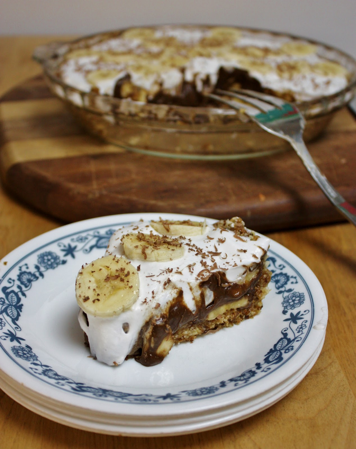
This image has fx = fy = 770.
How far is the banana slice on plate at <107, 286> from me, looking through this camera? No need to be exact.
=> 14 inches
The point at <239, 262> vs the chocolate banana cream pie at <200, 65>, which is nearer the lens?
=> The point at <239, 262>
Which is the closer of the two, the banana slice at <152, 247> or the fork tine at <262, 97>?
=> The banana slice
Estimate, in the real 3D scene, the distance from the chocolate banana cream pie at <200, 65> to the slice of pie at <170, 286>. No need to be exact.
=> 12 inches
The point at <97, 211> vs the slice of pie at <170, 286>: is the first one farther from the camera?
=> Yep
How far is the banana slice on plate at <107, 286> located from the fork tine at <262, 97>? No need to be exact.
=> 9 inches
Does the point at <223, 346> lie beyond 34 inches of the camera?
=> Nope
